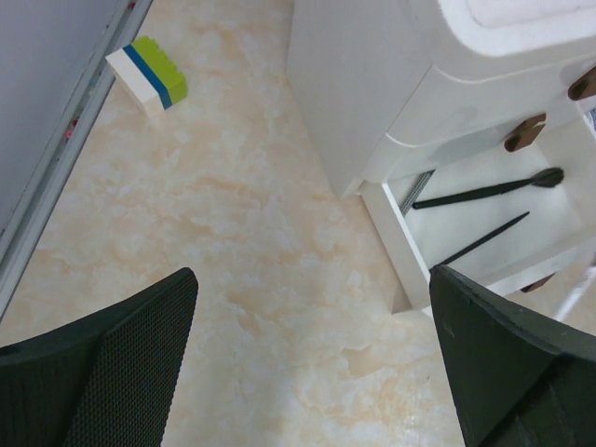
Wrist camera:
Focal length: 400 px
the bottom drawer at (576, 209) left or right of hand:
Right
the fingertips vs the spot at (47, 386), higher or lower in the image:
Higher
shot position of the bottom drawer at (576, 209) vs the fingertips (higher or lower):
Higher
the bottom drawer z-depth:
0.45 meters
